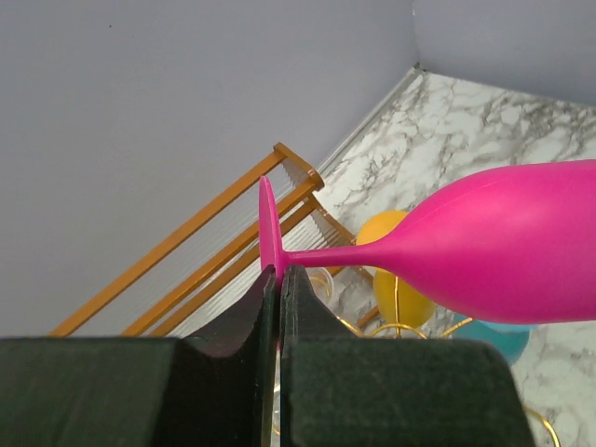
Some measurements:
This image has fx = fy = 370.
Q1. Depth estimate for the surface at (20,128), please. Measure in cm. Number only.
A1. 47.6

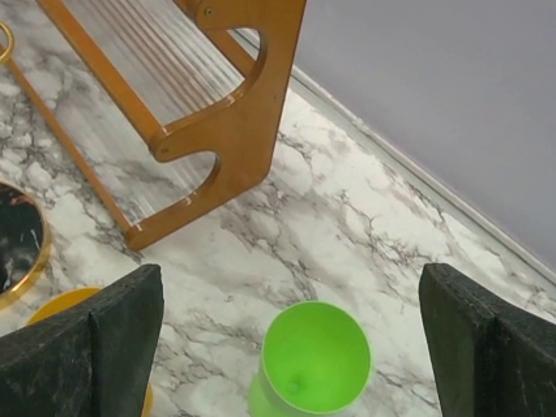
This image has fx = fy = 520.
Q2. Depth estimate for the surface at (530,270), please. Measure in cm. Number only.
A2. 63.5

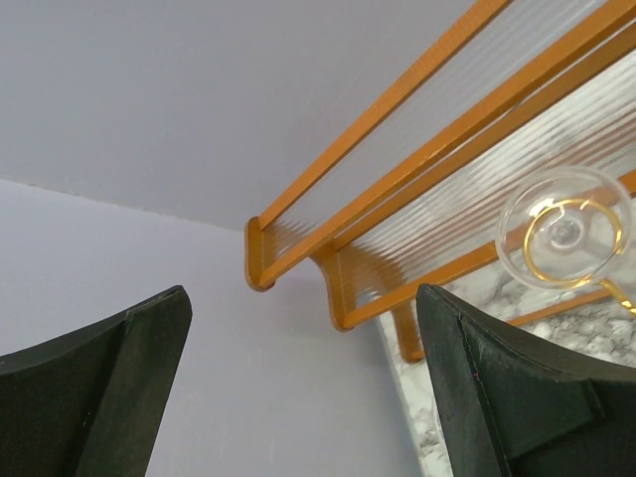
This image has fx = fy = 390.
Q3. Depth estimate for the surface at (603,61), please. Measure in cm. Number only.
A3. 34.9

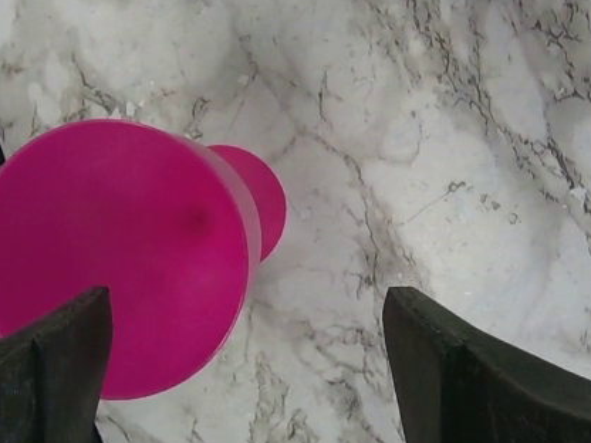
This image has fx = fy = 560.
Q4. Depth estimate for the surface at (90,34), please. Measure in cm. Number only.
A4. 31.5

